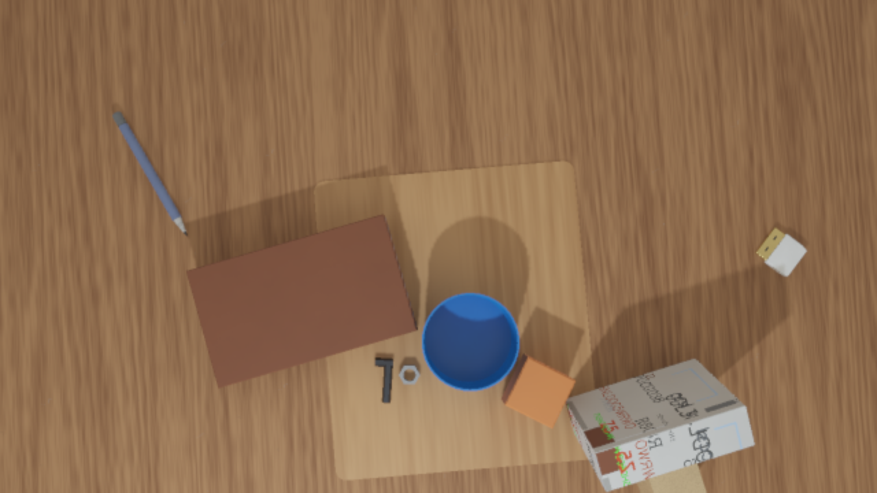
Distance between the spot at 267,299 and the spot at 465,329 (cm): 17.3
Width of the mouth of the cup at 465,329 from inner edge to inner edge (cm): 7.7
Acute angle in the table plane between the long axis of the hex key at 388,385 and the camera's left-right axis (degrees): 86
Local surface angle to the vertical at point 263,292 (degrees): 90
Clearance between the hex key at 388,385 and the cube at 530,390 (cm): 9.7
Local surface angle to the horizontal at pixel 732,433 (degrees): 16
